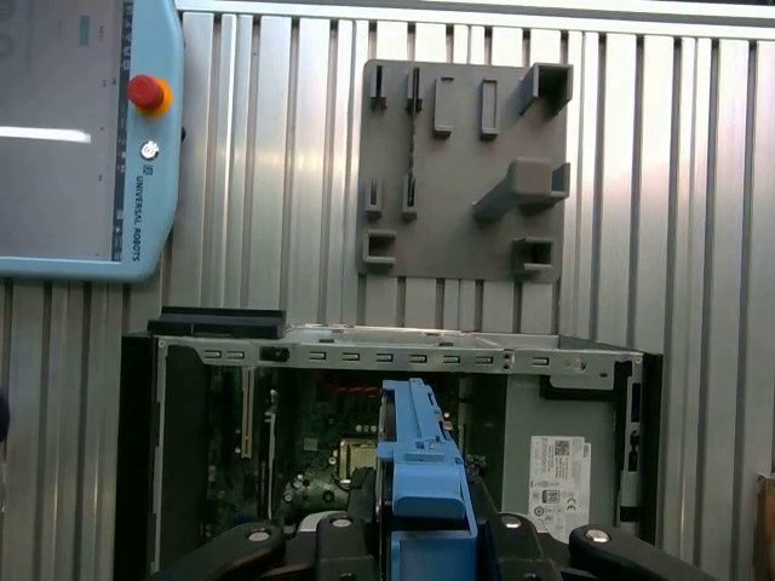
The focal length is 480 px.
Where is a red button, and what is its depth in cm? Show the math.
Location: (143, 91)
Edges: (127, 93), (164, 93)
Size in pixels = 164 − 127 = 37 px
Physical size ≈ 3.1 cm
Depth = focal length × physical size / size in pixels = 480 × 3.1 / 37 = 40.2 cm
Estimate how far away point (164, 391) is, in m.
0.32
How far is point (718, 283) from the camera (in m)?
0.49
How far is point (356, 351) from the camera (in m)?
0.32
